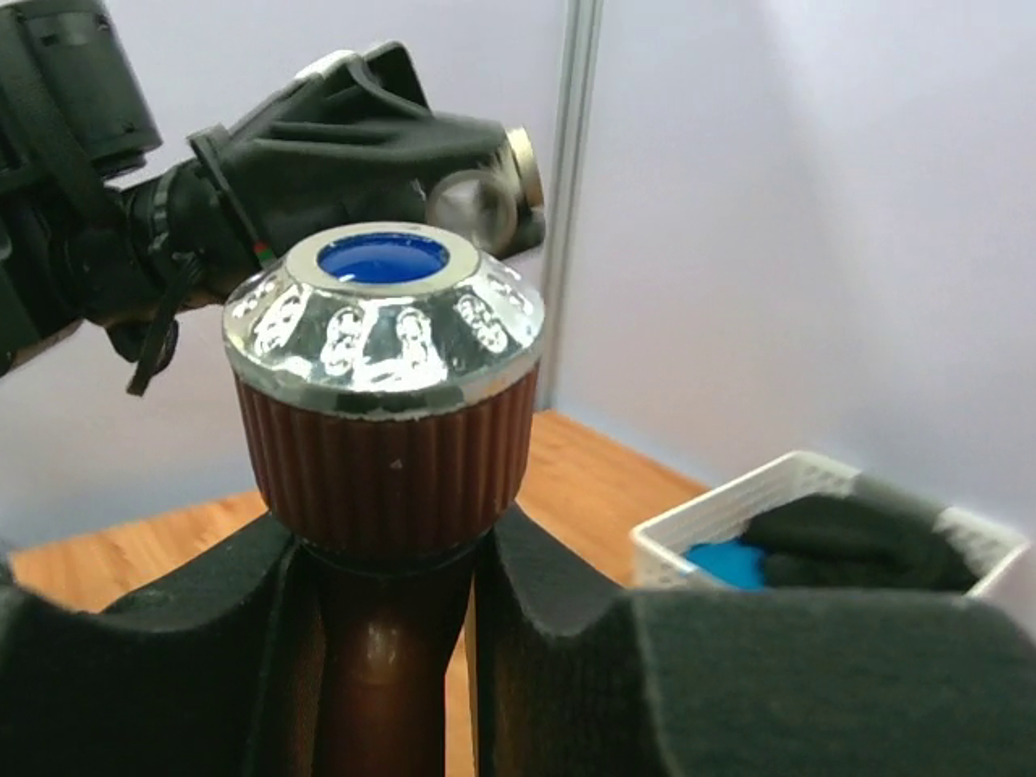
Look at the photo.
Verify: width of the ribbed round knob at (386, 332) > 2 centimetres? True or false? true
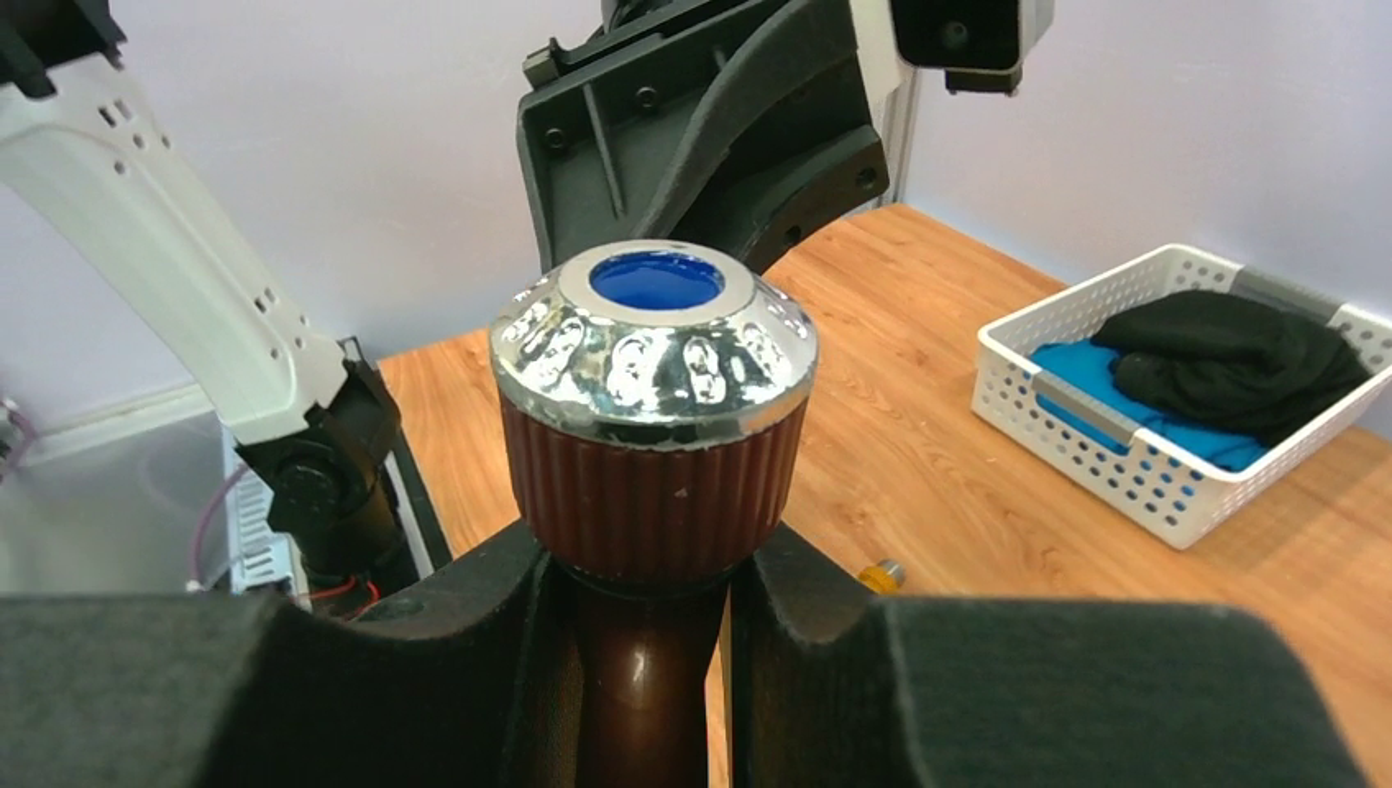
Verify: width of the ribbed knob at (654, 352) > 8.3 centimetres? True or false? false
